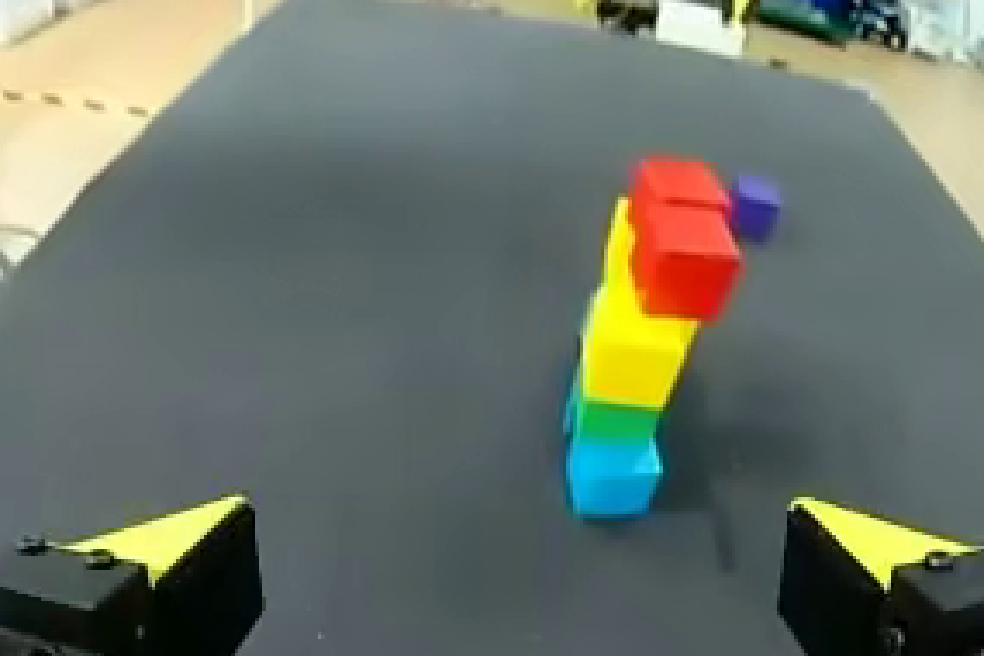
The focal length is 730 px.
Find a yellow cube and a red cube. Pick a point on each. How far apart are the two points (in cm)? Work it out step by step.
Yellow cube: at (637, 350), depth ≈ 24.9 cm
Red cube: at (681, 243), depth ≈ 24.6 cm
Offset in the image plane ≈ 4.0 cm
Depth offset = 24.9 - 24.6 = 0.3 cm
Distance = √(offset in the image plane² + depth offset²) = √(4.0² + 0.3²) = 4.0 cm
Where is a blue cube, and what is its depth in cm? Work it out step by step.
Position in the image: (612, 478)
Opposite edges: (567, 481), (657, 481)
Span in the image = 657 - 567 = 90 px
True span ≈ 3.5 cm
Distance from the camera = focal length × true span / span in the image = 730 × 3.5 / 90 = 28.4 cm
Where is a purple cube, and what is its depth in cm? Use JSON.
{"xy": [757, 201], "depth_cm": 47.0}
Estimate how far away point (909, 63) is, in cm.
384.9
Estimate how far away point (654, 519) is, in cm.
29.0
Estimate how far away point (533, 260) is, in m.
0.424
